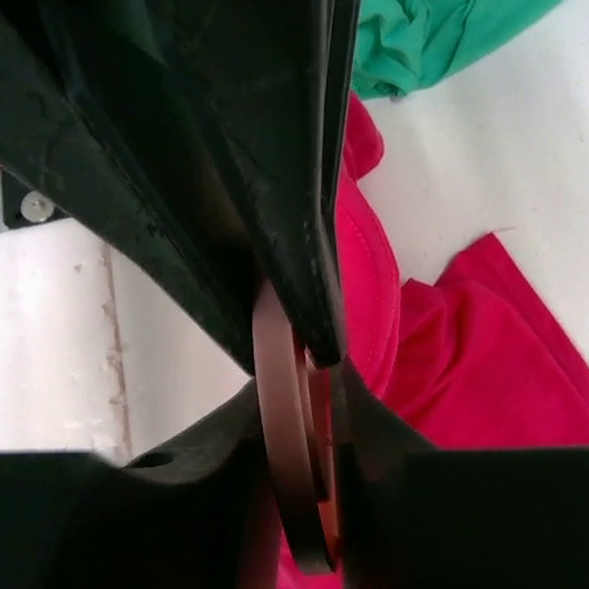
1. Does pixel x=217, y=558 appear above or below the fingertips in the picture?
In the picture, pixel x=217, y=558 is below the fingertips.
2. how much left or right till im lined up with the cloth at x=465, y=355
Probably 11.1 cm to the right.
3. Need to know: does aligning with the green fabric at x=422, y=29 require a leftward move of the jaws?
No
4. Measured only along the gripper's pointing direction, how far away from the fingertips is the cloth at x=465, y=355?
13.6 cm along the approach axis.
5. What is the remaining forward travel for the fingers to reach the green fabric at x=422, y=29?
Approximately 36.7 cm.
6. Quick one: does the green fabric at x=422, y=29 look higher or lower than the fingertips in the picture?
The green fabric at x=422, y=29 is higher in the picture.
